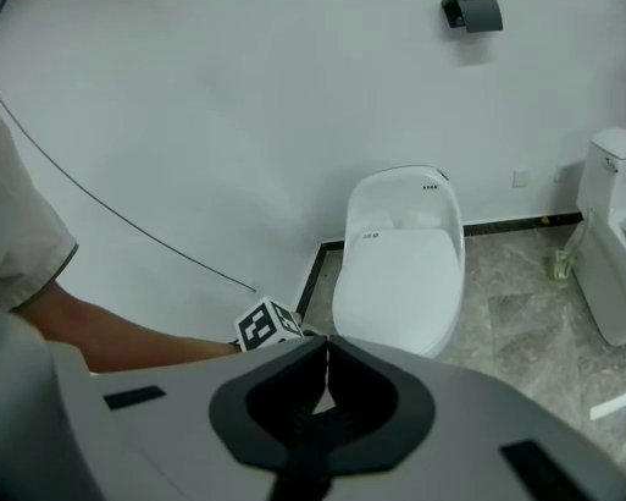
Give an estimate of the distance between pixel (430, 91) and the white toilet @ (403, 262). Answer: 64.0 cm.
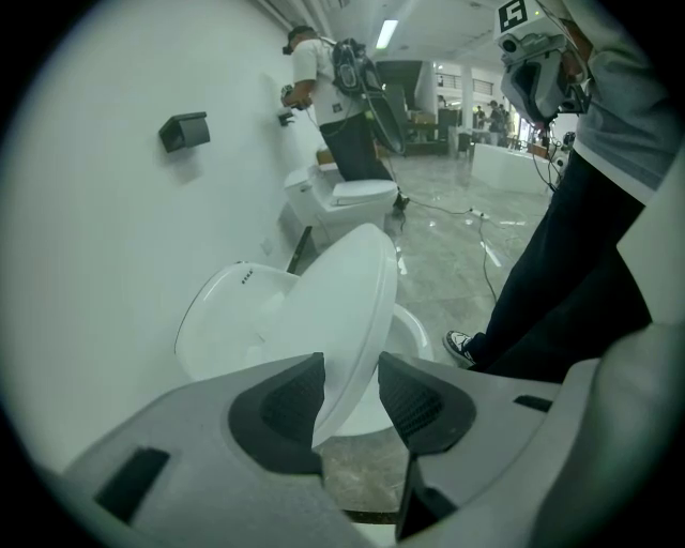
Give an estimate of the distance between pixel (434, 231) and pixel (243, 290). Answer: 140.9 cm.
